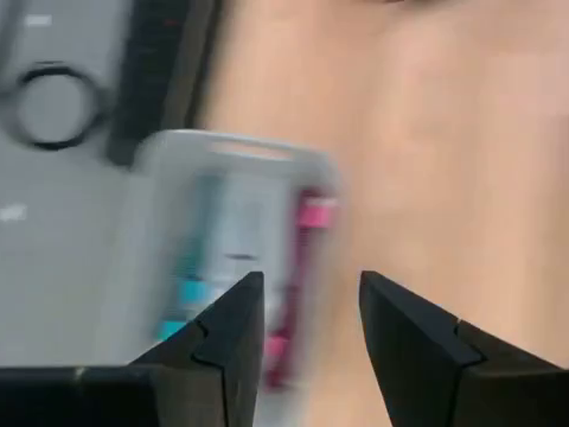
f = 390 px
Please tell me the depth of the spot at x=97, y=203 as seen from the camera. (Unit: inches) About 46.7 inches
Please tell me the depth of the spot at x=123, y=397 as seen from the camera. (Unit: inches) About 1.4 inches
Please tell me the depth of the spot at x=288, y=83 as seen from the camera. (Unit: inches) About 14.0 inches
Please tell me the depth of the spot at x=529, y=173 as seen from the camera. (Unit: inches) About 12.7 inches
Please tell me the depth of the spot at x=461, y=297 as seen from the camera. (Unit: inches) About 12.3 inches
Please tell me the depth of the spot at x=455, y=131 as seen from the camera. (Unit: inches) About 13.1 inches
